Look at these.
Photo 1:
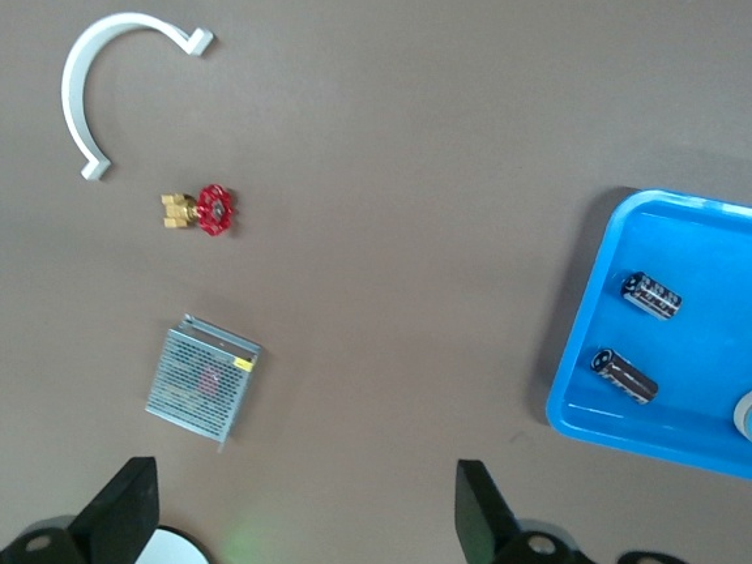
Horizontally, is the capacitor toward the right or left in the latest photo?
Right.

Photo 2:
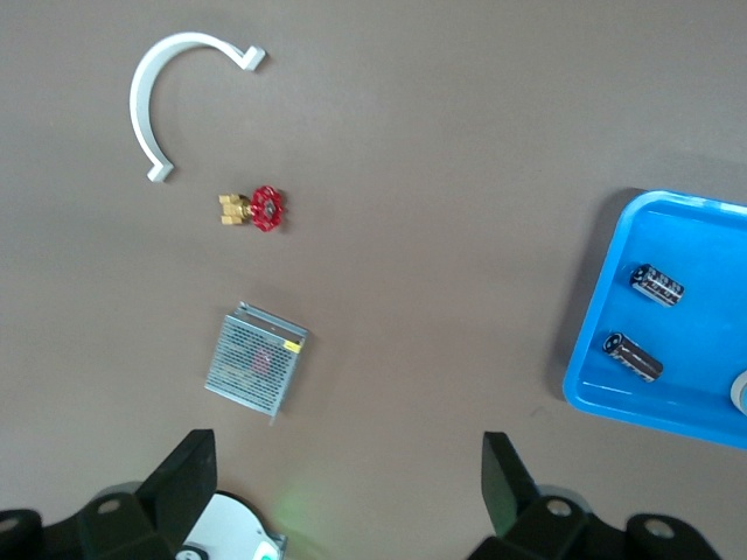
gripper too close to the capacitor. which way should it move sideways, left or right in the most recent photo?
Left.

